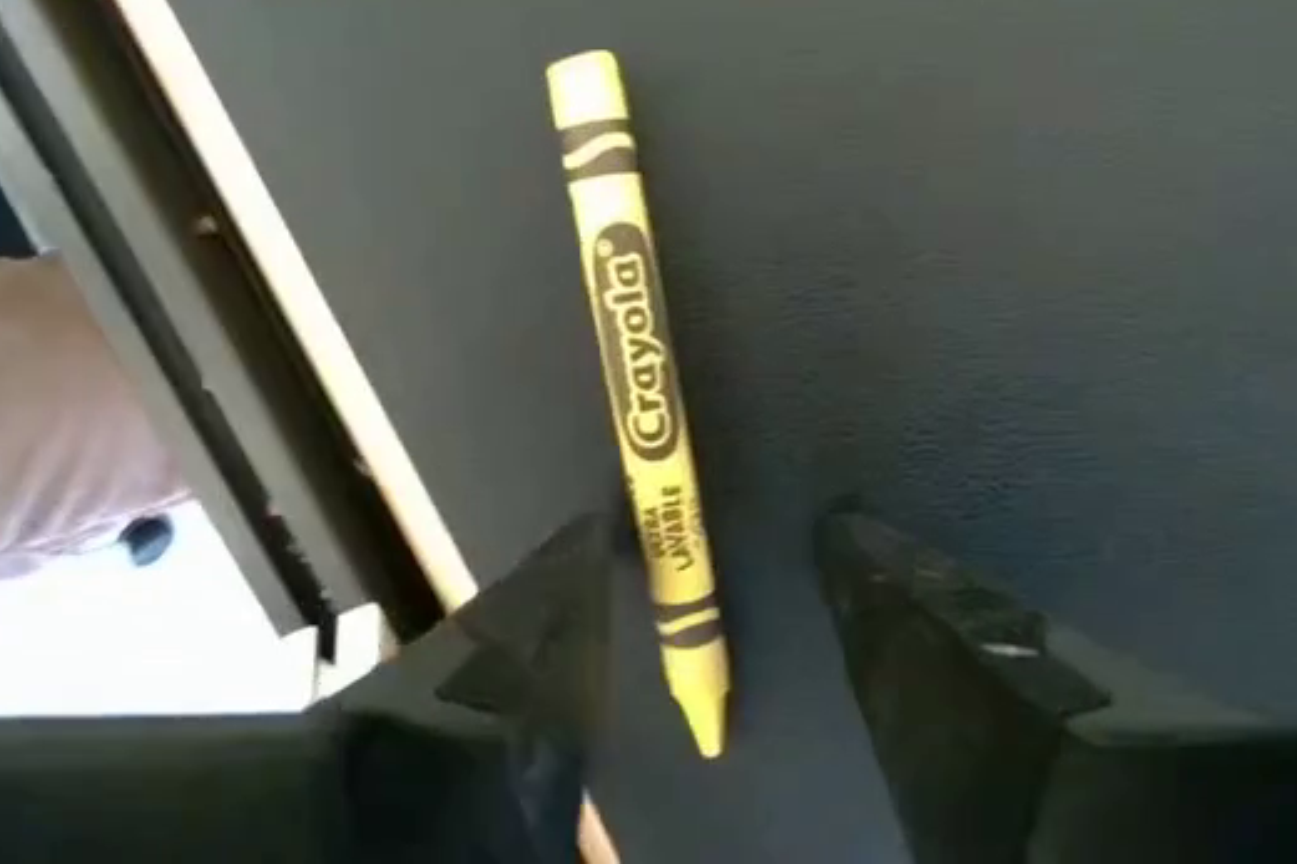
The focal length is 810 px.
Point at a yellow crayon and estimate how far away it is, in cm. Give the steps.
Position in the image: (638, 394)
Endpoints: (578, 53), (719, 758)
Size in pixels = sqrt((719 - 578)^2 + (758 - 53)^2) = 719 px
True size: about 9.1 cm
Distance from the camera = focal length * true size / size in pixels = 810 * 9.1 / 719 = 10.3 cm
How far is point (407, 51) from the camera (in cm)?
11.0
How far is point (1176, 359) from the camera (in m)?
0.093
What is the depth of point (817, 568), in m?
0.103
